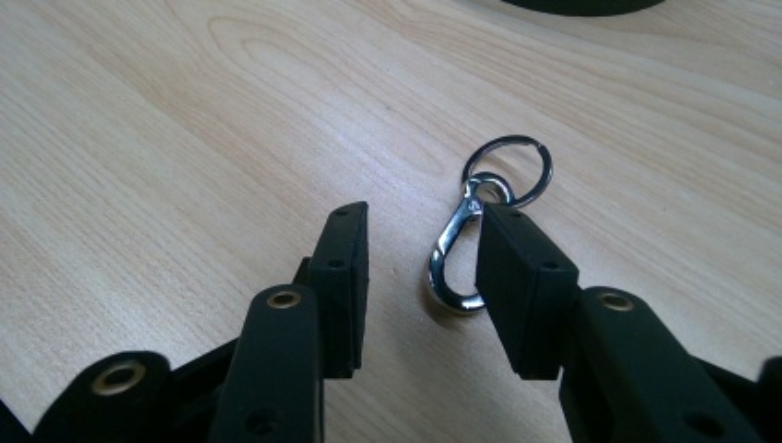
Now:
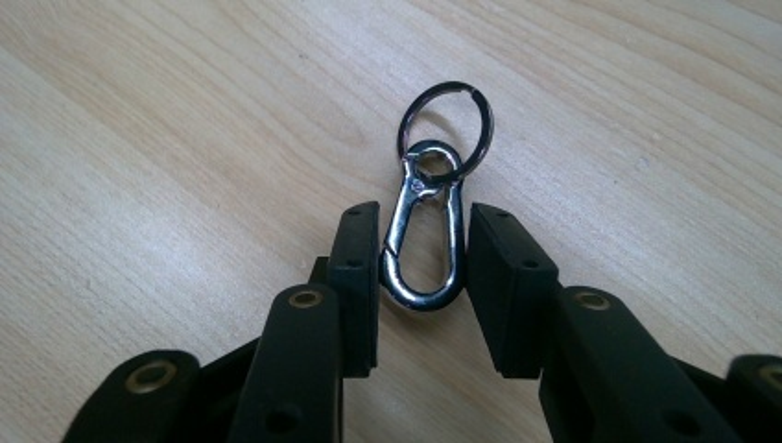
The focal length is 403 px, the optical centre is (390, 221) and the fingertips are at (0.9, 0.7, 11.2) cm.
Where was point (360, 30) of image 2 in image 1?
[436, 92]
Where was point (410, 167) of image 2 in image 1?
[471, 191]
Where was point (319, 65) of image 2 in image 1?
[404, 115]
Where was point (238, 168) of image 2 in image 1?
[333, 190]
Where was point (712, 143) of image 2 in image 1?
[739, 180]
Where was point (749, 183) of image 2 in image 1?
[780, 213]
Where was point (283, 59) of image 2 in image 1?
[373, 110]
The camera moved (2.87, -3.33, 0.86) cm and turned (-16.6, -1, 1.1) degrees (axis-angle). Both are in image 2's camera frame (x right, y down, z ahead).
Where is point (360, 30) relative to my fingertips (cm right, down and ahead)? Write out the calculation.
In image 1: (436, 92)
Lens distortion: small
Without the rotation = (436, 92) rotated by (16.6, 1, -1.1) degrees = (447, -56)
Parallax in x = 447 - 360 = 87 px
Pixels from centre = 447 - 390 = 57 px
Depth = (focal length · move right - pixels from centre · move ahead) / parallax = (403 · 2.87 - 57 · 0.86) / 87 = (1156.61 - 49.02) / 87 = 1107.59 / 87 = 12.7 cm
Right of the camera = (x - centre x) · depth / focal length = (360 - 390) · 12.7 / 403 = -0.9 cm
Down from the camera = (y - centre y) · depth / focal length = (30 - 221) · 12.7 / 403 = -6.0 cm
From the fingertips = (right, down, depth) - fingertips = (-0.9, -6.0, 12.7) - (0.9, 0.7, 11.2) = (-1.8, -6.7, 1.5) cm
Between the fingers? no
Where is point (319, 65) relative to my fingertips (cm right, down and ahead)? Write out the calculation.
In image 1: (404, 115)
Lens distortion: small
Without the rotation = (404, 115) rotated by (16.6, 1, -1.1) degrees = (410, -25)
Parallax in x = 410 - 319 = 91 px
Pixels from centre = 410 - 390 = 20 px
Depth = (focal length · move right - pixels from centre · move ahead) / parallax = (403 · 2.87 - 20 · 0.86) / 91 = (1156.61 - 17.2) / 91 = 1139.41 / 91 = 12.5 cm
Right of the camera = (x - centre x) · depth / focal length = (319 - 390) · 12.5 / 403 = -2.2 cm
Down from the camera = (y - centre y) · depth / focal length = (65 - 221) · 12.5 / 403 = -4.8 cm
From the fingertips = (right, down, depth) - fingertips = (-2.2, -4.8, 12.5) - (0.9, 0.7, 11.2) = (-3.1, -5.5, 1.3) cm
Between the fingers? no
